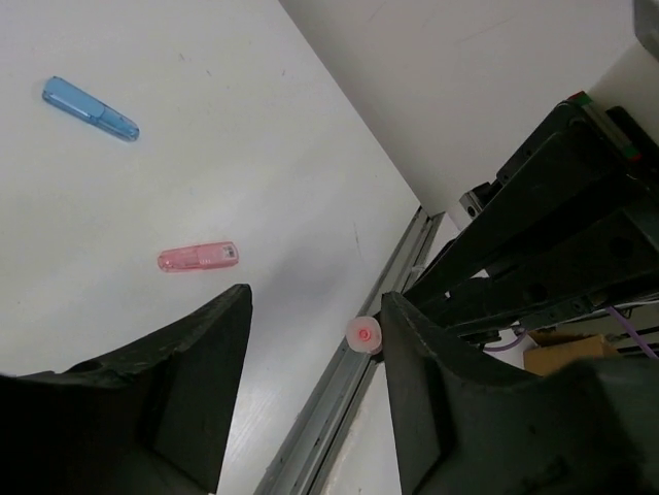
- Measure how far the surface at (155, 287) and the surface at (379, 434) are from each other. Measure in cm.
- 32.3 cm
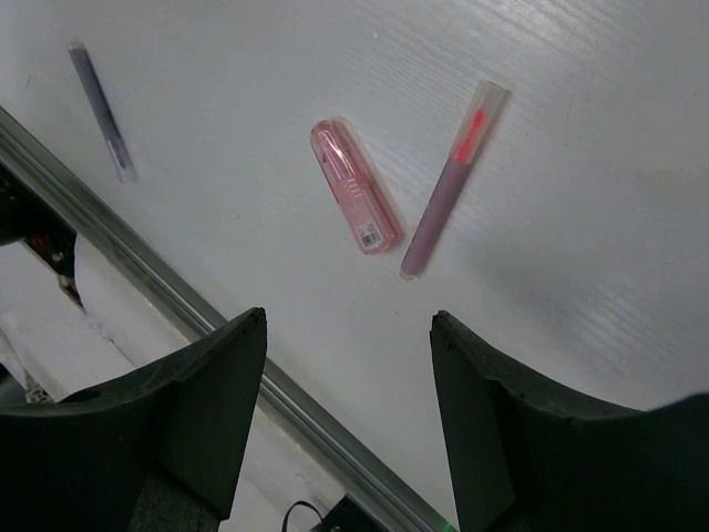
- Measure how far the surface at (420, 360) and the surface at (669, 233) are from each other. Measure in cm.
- 16.4 cm
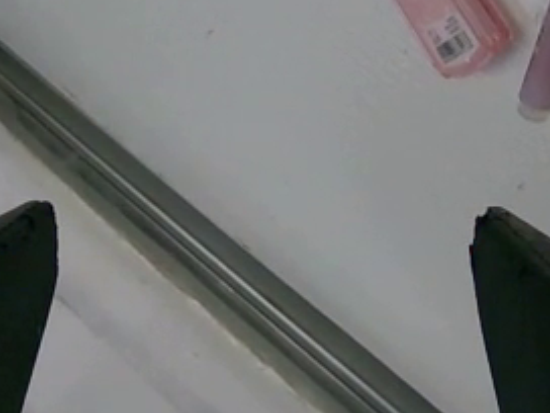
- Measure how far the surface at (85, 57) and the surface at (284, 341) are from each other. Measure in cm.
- 18.2 cm
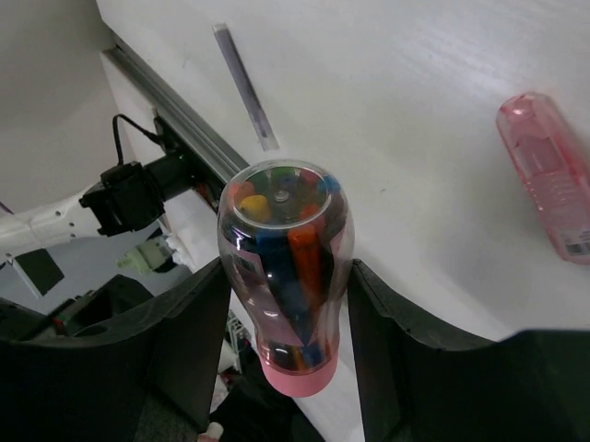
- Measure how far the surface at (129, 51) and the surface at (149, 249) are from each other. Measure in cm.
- 56.8 cm
